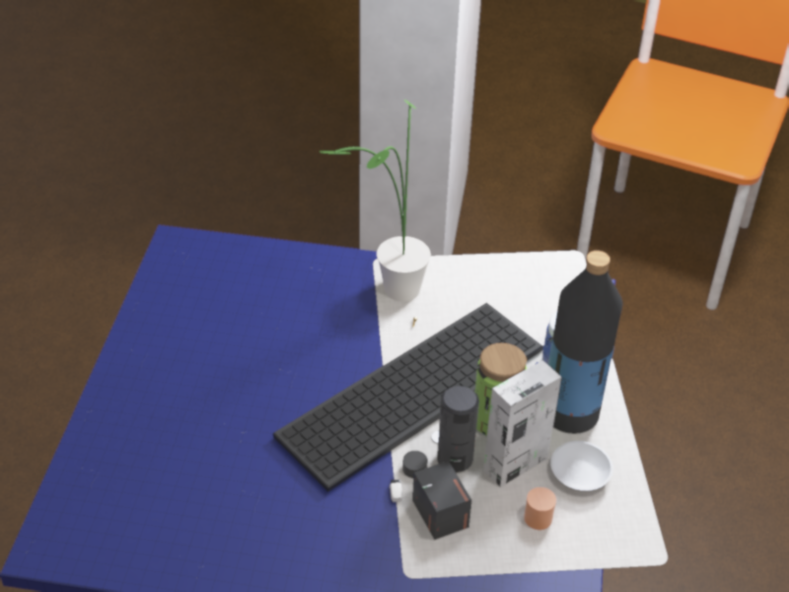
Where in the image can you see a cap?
(413,462)

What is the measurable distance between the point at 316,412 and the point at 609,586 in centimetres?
119.3

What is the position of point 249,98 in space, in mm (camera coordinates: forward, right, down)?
(4091, -477, -648)

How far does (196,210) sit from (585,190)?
1167 millimetres

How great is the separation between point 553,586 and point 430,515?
18.9cm

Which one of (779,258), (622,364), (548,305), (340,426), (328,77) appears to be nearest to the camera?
(340,426)

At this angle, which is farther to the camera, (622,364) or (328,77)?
(328,77)

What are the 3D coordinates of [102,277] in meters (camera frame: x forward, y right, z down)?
(3.457, -0.810, -0.051)

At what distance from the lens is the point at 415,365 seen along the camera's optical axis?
1.922 m

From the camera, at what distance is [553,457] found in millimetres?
1795

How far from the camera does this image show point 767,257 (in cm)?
357.8

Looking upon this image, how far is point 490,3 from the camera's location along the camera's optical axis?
4.553 meters

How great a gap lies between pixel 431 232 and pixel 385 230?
0.119m

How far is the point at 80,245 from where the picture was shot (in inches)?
139.85

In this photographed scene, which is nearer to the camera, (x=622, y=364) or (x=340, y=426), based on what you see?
(x=340, y=426)

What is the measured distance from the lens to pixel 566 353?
5.734 ft

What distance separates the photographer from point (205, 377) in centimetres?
191.9

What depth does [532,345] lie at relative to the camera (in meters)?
1.959
